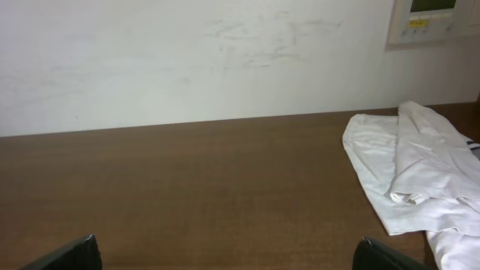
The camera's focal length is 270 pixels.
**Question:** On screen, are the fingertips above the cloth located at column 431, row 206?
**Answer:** No.

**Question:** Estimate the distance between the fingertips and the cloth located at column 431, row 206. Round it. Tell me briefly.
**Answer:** Estimated at 0.34 metres.

